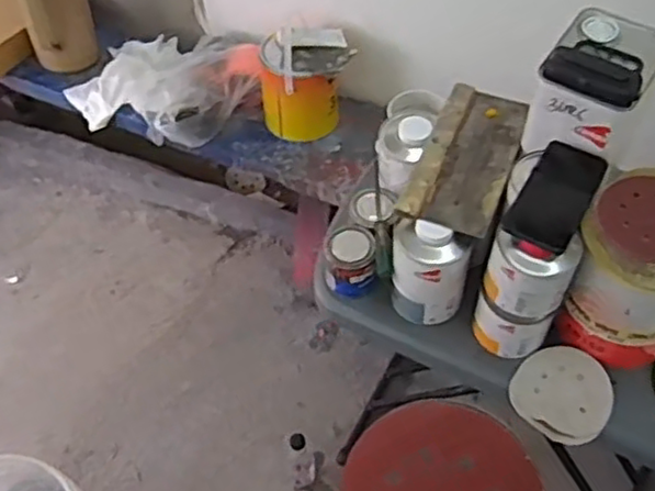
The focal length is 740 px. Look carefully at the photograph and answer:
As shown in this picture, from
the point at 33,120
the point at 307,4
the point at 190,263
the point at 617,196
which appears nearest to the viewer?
the point at 617,196

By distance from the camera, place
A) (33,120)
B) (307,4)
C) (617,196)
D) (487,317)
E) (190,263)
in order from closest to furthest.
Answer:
(617,196), (487,317), (307,4), (190,263), (33,120)

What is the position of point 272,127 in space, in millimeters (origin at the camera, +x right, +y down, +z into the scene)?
(-116, -249, 1584)

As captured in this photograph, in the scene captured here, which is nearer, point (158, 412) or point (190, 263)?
point (158, 412)

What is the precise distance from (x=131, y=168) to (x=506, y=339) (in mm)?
1458

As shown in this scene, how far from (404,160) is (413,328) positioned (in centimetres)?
23.3

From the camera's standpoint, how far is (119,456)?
164.4cm

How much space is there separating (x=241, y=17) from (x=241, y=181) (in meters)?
0.531

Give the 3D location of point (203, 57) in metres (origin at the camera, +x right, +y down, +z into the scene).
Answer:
(-0.273, -0.414, 1.656)

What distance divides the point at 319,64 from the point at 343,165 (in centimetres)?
20.9

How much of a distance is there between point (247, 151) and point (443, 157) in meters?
0.706

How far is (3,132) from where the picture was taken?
227.4cm

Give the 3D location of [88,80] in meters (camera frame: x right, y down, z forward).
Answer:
(-0.557, -0.383, 1.761)

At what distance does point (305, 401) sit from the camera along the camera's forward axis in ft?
5.569

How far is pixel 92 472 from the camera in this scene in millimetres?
1622

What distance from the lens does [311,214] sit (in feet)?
5.310

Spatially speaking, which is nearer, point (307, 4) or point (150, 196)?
point (307, 4)

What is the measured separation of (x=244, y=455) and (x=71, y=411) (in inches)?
16.62

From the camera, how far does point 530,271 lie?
83.3cm

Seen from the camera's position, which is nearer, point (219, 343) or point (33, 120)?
point (219, 343)

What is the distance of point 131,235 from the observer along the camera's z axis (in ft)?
6.610

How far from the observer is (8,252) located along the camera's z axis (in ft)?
6.641

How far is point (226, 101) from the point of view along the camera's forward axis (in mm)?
1604
